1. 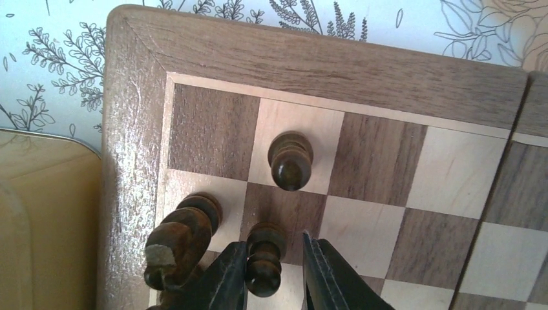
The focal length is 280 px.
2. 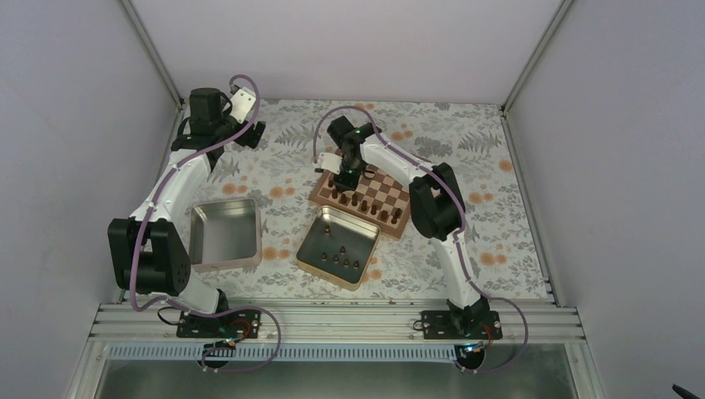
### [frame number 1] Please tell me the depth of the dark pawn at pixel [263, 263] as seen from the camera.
Estimated at 8.5 centimeters.

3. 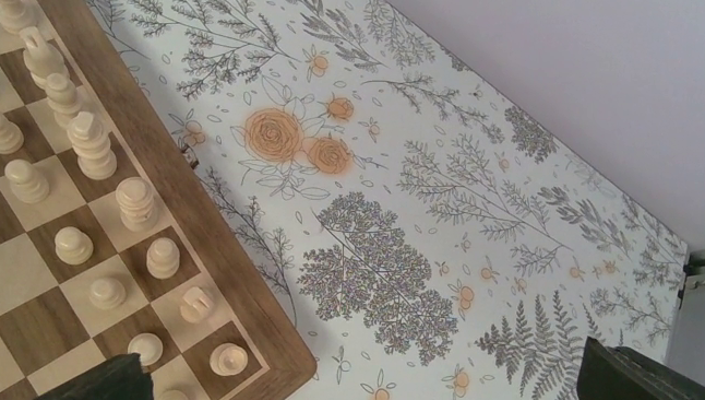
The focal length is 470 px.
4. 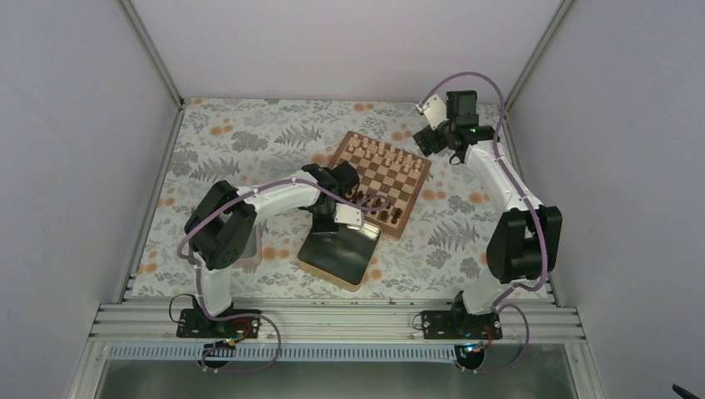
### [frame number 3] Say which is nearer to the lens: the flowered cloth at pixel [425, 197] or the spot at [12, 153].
The closer one is the spot at [12, 153].

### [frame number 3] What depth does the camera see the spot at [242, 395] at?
24.5 centimeters, roughly.

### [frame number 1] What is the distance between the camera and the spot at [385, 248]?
Roughly 10.6 centimeters.

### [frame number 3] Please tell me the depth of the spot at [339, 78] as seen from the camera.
It's roughly 35.1 centimeters from the lens.

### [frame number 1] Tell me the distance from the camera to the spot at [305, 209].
I'd say 10.4 centimeters.

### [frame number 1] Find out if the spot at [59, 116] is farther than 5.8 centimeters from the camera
yes

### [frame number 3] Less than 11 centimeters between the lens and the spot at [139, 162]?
no

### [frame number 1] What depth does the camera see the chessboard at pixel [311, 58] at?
Depth: 9.2 centimeters.

